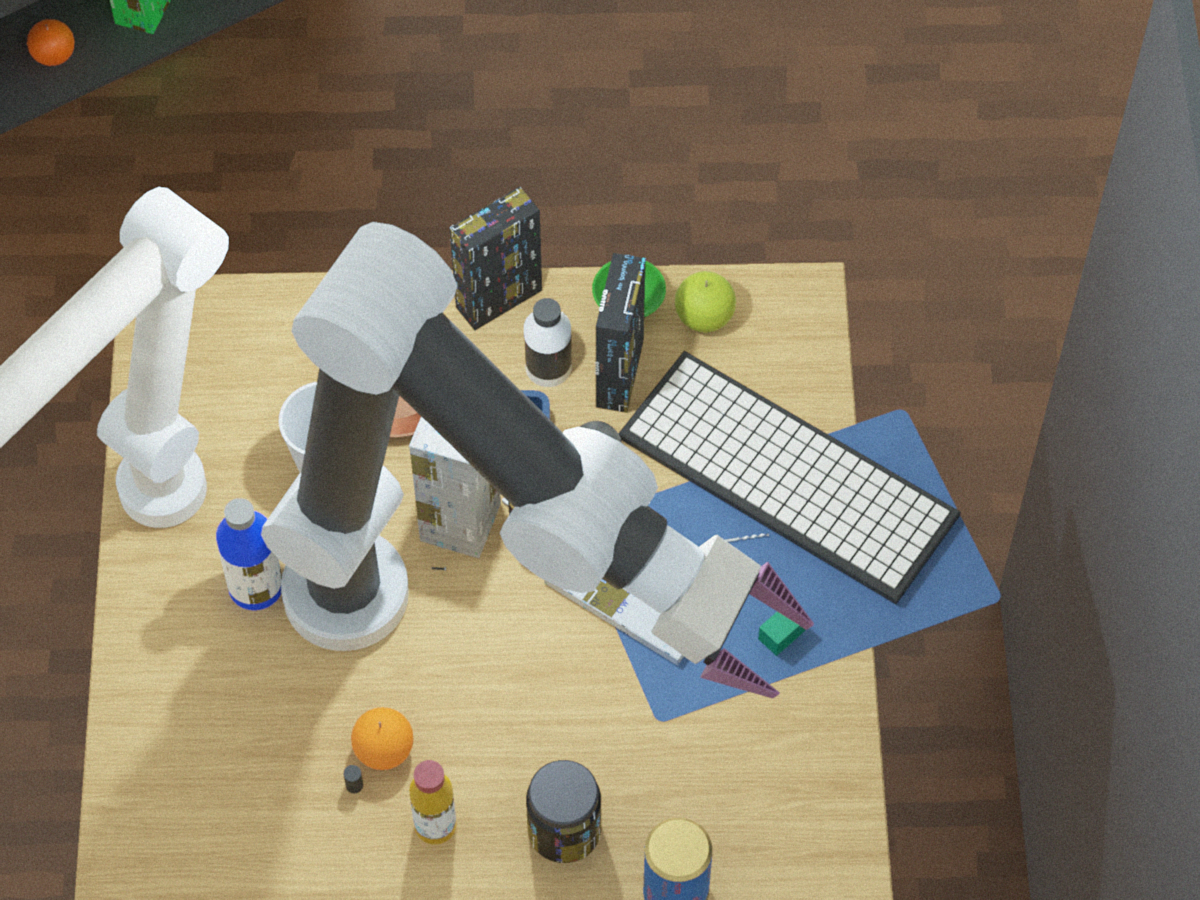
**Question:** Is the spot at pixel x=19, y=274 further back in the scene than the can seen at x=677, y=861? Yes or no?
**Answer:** yes

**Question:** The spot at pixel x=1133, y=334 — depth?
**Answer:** 305 centimetres

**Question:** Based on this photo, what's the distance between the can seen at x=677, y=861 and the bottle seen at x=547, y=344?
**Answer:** 62 centimetres

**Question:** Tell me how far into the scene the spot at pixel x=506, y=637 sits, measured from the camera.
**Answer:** 306 centimetres

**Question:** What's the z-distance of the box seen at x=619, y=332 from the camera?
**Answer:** 306 centimetres

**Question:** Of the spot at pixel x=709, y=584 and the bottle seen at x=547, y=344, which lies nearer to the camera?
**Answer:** the spot at pixel x=709, y=584

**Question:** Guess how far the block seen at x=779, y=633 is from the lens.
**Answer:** 303 centimetres

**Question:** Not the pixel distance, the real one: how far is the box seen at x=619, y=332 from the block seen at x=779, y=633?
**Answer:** 36 centimetres

